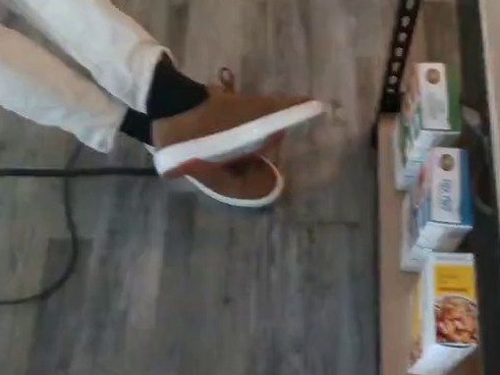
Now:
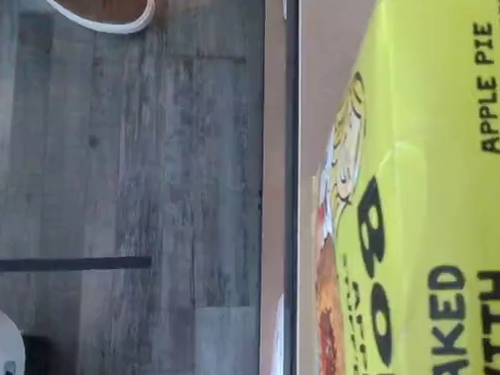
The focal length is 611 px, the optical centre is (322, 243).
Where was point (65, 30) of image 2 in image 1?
[206, 207]
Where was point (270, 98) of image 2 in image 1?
[384, 258]
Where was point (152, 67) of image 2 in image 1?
[278, 234]
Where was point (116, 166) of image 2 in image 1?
[246, 322]
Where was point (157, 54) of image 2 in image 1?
[283, 223]
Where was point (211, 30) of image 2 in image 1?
[328, 201]
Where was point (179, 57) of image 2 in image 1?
[302, 225]
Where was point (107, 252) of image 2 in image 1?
out of view
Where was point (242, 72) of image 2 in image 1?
[356, 236]
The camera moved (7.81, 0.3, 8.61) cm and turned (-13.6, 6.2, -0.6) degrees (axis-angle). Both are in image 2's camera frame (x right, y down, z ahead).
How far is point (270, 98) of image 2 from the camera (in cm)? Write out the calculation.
Same point in image 1: (384, 258)
Lens distortion: small
Without the rotation = (384, 258) rotated by (13.6, -6.2, 0.6) degrees = (319, 111)
Shift in x = 319 − 270 = 49 px
Pixels from centre = 319 − 322 = -3 px
Depth = (focal length × move right − pixels from centre × move ahead) ÷ shift = (611 × 7.81 − (-3) × 8.61) ÷ 49 = (4771.91 − (-25.83)) ÷ 49 = 4797.74 ÷ 49 = 97.9 cm
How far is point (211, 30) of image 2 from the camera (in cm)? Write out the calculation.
Same point in image 1: (328, 201)
Lens distortion: small
Without the rotation = (328, 201) rotated by (13.6, -6.2, 0.6) degrees = (261, 49)
Shift in x = 261 − 211 = 50 px
Pixels from centre = 261 − 322 = -61 px
Depth = (focal length × move right − pixels from centre × move ahead) ÷ shift = (611 × 7.81 − (-61) × 8.61) ÷ 50 = (4771.91 − (-525.21)) ÷ 50 = 5297.12 ÷ 50 = 105.9 cm
